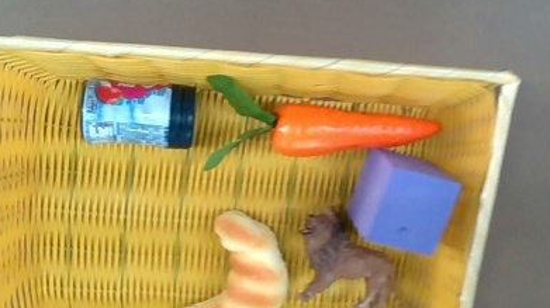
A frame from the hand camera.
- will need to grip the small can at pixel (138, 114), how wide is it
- The small can at pixel (138, 114): about 0.043 m.
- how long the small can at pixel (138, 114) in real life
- About 0.078 m, I think.
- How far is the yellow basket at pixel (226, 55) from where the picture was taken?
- The yellow basket at pixel (226, 55) sits about 0.369 m away.
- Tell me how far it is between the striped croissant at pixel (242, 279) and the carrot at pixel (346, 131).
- It comes to 0.147 m.
